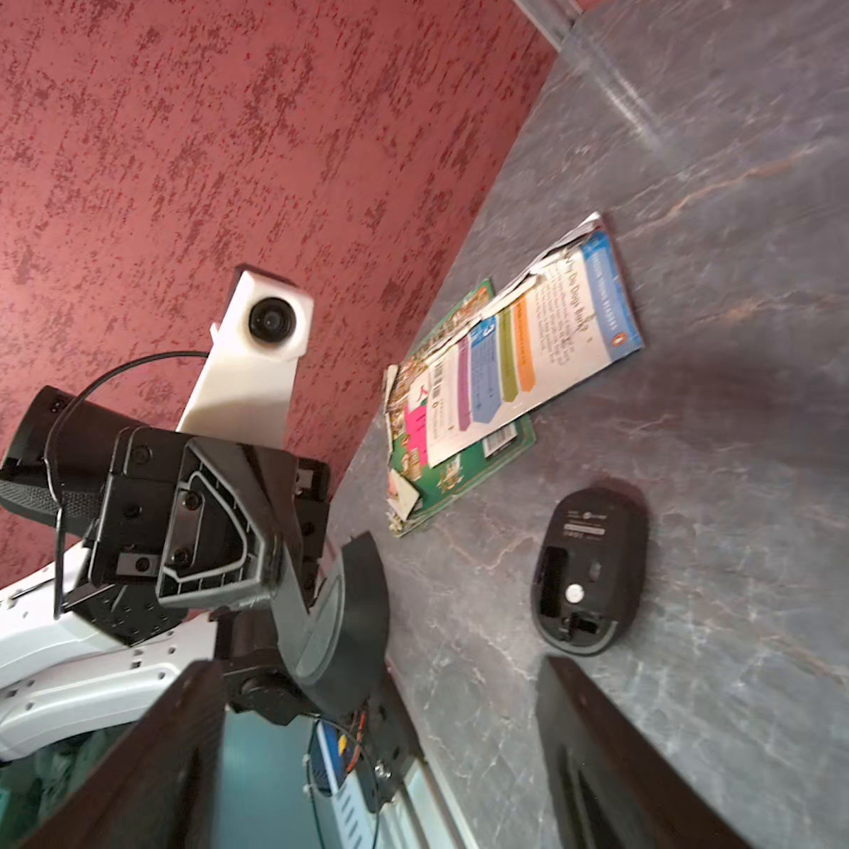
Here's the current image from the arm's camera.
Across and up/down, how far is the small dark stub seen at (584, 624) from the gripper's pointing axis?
Right: 12.2 centimetres / down: 13.9 centimetres
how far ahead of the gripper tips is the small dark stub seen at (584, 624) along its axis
About 13.7 centimetres
